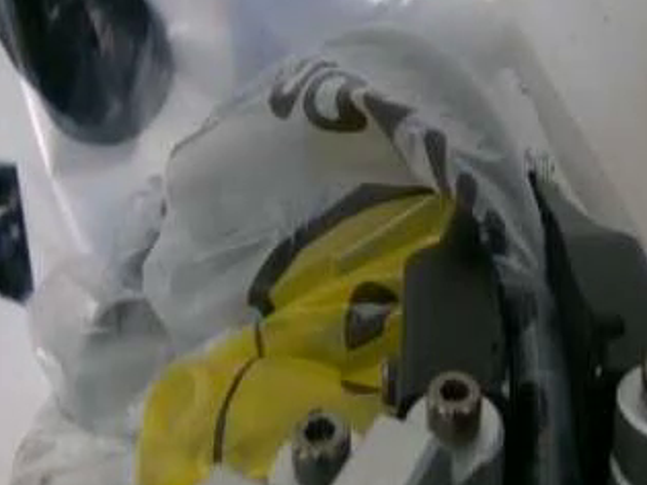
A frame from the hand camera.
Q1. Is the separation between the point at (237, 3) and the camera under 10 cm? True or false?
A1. false

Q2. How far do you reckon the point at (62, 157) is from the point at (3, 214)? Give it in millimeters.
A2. Best guess: 77 mm.

